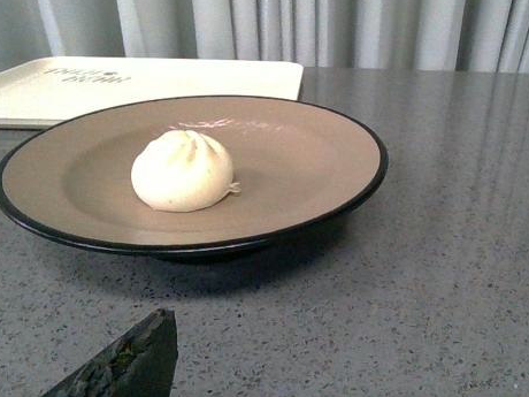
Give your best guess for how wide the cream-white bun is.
around 58mm
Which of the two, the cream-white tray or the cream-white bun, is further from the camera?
the cream-white tray
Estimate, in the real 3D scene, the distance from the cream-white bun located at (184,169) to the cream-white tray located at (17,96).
around 423mm
